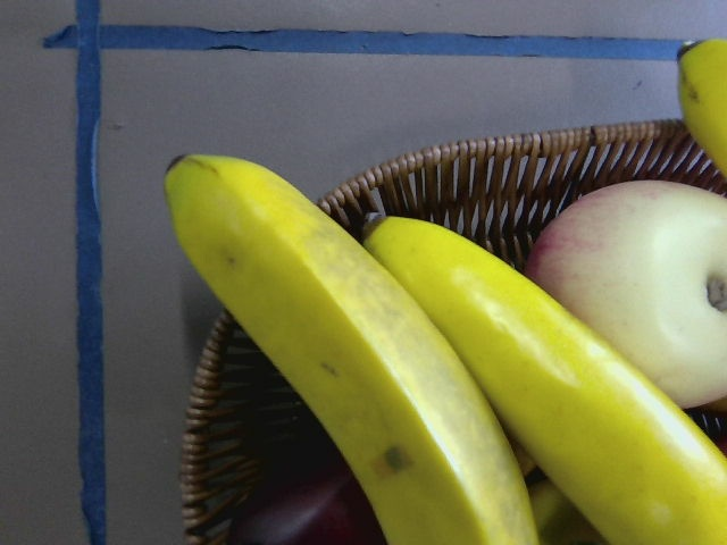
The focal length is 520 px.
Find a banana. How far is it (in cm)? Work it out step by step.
Pixel: (615, 443)
Endpoints: (503, 424), (598, 336)
Span in pixels = √((598 - 503)² + (424 - 336)²) = 129 px
True span ≈ 3.8 cm
Distance = focal length · true span / span in pixels = 520 · 3.8 / 129 = 15.3 cm
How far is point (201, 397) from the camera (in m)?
0.17
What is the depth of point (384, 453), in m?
0.13
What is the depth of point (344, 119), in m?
0.23
